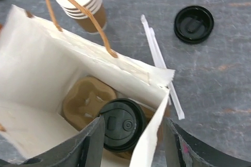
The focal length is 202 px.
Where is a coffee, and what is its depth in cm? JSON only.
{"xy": [121, 124], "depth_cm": 31.5}
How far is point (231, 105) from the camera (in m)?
0.436
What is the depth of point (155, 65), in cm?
47.8
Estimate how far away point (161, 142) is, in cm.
43.6
